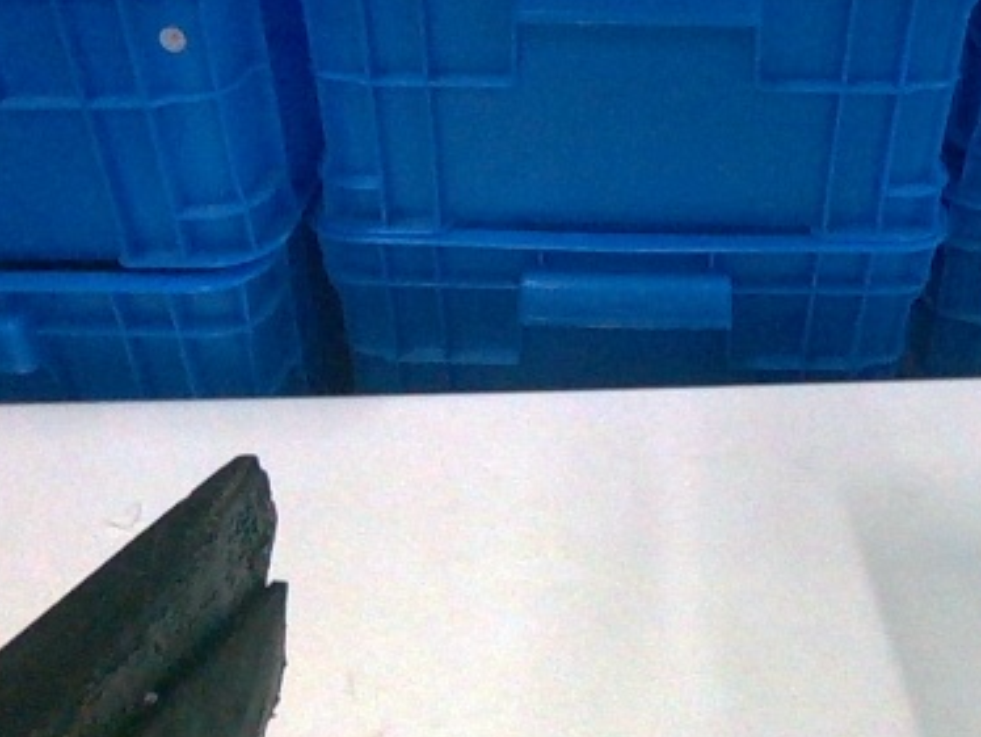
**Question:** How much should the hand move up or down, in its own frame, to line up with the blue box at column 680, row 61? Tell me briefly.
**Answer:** Move the gripper 105 millimeters down.

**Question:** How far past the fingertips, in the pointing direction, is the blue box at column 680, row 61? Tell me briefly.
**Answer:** 368 millimeters from the fingertips.

